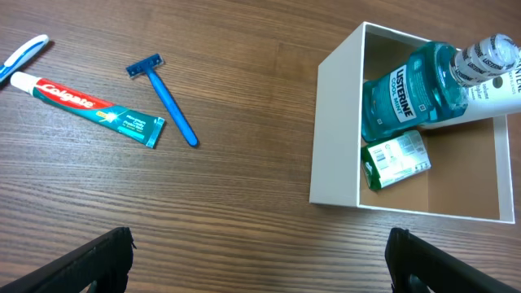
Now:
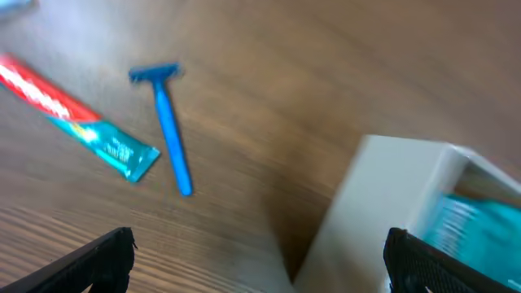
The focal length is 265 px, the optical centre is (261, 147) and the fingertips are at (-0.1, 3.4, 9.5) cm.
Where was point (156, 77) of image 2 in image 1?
[146, 67]
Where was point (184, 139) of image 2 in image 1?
[180, 106]
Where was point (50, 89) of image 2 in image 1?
[75, 92]
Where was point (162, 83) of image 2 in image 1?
[151, 68]
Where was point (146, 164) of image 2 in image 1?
[158, 131]
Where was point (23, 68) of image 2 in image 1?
[54, 83]
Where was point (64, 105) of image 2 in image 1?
[87, 99]
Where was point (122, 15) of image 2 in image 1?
[110, 36]
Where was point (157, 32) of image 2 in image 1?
[138, 40]
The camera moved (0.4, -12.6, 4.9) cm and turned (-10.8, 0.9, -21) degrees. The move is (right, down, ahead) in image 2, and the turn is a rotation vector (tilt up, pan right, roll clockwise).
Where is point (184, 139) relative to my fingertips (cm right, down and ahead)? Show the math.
Match in image 1: (180, 106)
Lens distortion: small
Without the rotation = (180, 106) rotated by (10.8, -0.9, 21) degrees = (201, 24)
Disparity in y = 24 - 139 = -115 px
Pixels from centre = 24 - 147 = -123 px
Depth = (focal length · move down - pixels from centre · move ahead) / disparity = (265 · (-12.6) - (-123) · 4.9) / (-115) = (-3339 - (-602.7)) / (-115) = -2736.3 / (-115) = 23.8 cm
Right of the camera = (x - centre x) · depth / focal length = (184 - 261) · 23.8 / 265 = -6.9 cm
Down from the camera = (y - centre y) · depth / focal length = (139 - 147) · 23.8 / 265 = -0.7 cm
Offset = (right, down, depth) - fingertips = (-6.9, -0.7, 23.8) - (-0.1, 3.4, 9.5) = (-6.8, -4.1, 14.3) cm
Would the fingertips close on that exact spot? no
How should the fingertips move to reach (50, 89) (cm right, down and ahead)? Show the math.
Match in image 1: (75, 92)
Lens distortion: small
Without the rotation = (75, 92) rotated by (10.8, -0.9, 21) degrees = (97, -35)
Disparity in y = -35 - 89 = -124 px
Pixels from centre = -35 - 147 = -182 px
Depth = (focal length · move down - pixels from centre · move ahead) / disparity = (265 · (-12.6) - (-182) · 4.9) / (-124) = (-3339 - (-891.8)) / (-124) = -2447.2 / (-124) = 19.7 cm
Right of the camera ≈ -15.9 cm
Down from the camera ≈ -4.3 cm
Offset = (right, down, depth) - fingertips = (-15.9, -4.3, 19.7) - (-0.1, 3.4, 9.5) = (-15.8, -7.7, 10.2) cm
Would the fingertips close on that exact spot? no
